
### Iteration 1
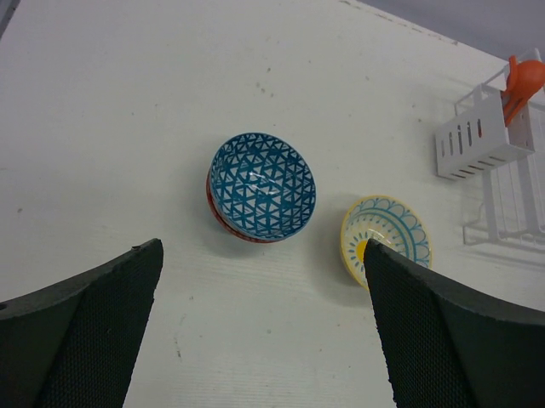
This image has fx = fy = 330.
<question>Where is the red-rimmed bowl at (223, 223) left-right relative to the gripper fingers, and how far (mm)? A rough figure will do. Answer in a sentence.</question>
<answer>Compared with the fingertips, the red-rimmed bowl at (223, 223) sits off to the side by 45 mm to the left.</answer>

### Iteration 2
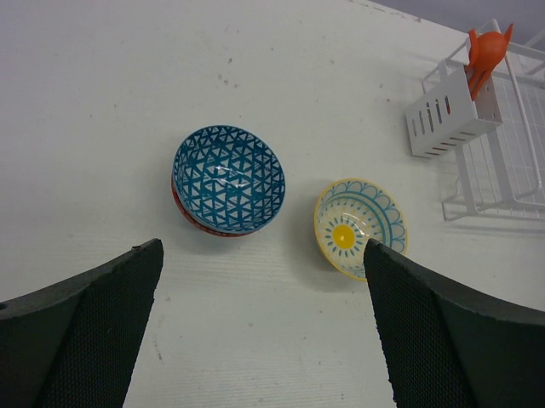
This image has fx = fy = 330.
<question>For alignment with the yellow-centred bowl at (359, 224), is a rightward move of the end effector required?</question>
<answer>Yes.</answer>
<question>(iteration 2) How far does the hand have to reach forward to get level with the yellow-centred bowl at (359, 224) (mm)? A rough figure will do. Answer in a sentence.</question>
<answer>The along-axis distance from the fingertips to the yellow-centred bowl at (359, 224) works out to 189 mm.</answer>
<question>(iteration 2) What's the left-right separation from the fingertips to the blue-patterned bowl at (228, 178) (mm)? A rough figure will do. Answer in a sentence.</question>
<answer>Measured sideways from the fingers, the position of the blue-patterned bowl at (228, 178) is 47 mm to the left.</answer>
